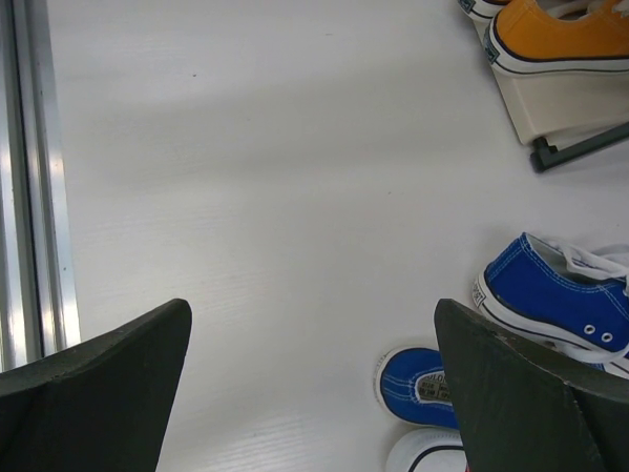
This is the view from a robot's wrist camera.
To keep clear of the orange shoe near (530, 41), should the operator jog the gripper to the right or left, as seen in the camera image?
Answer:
Left.
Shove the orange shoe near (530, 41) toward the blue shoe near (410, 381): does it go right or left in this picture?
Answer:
Left.
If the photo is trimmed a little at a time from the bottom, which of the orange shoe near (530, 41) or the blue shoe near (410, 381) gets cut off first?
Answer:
The blue shoe.
